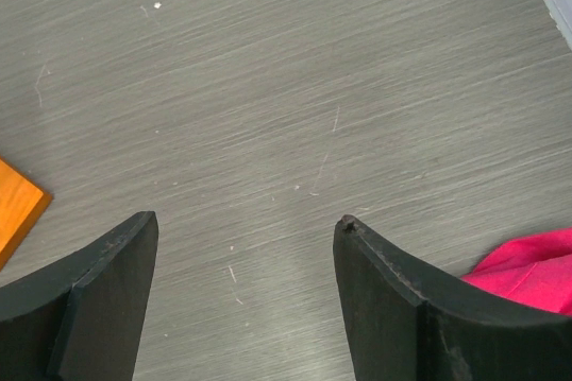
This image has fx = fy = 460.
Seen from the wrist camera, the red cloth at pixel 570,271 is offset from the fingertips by 23.4cm to the right.
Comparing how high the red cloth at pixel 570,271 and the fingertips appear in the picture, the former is lower.
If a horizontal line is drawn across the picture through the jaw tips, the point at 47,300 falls below it.
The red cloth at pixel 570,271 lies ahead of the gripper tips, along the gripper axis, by 7.1cm.
